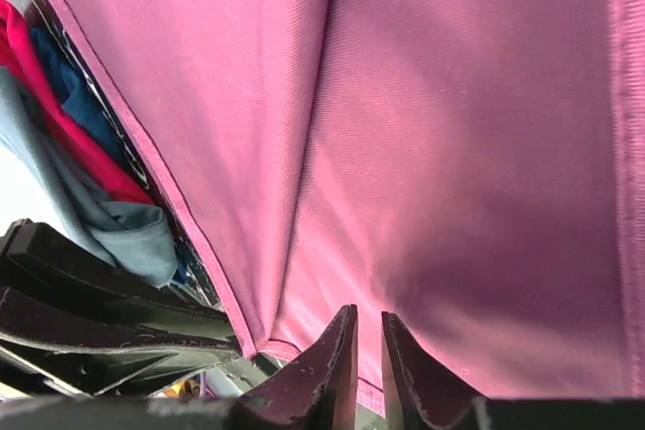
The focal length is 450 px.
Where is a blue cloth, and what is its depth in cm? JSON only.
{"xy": [70, 87], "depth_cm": 30.1}
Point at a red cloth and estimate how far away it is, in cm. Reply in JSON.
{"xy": [18, 56], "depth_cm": 28.8}
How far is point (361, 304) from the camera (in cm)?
17.0
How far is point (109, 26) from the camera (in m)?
0.182
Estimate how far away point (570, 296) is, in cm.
9.6
